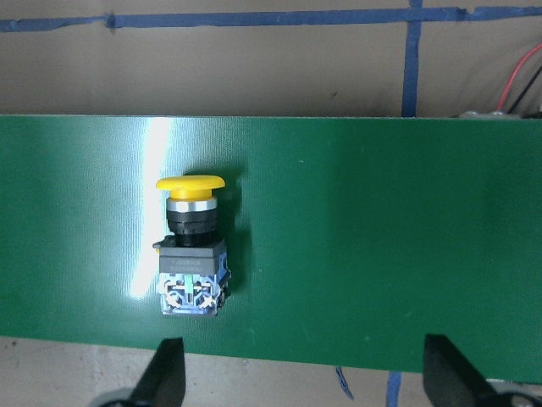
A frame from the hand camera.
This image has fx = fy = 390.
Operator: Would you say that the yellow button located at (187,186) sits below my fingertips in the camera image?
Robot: No.
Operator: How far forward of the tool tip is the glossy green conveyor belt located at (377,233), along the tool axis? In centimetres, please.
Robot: The gripper's remaining advance to be level with the glossy green conveyor belt located at (377,233) is 8 cm.
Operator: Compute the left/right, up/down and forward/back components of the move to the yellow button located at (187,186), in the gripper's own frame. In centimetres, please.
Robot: The hand-frame displacement from the fingertips to the yellow button located at (187,186) is 6 cm left, 6 cm up and 7 cm forward.
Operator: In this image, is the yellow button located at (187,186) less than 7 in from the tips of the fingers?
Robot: yes
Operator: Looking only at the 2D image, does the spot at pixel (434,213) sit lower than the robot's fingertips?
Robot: No.
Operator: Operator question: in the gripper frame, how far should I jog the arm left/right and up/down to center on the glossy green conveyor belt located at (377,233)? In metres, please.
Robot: In the gripper's own frame, pointing the fingers straight at the glossy green conveyor belt located at (377,233) calls for a shift of 0.05 m right and 0.03 m up.
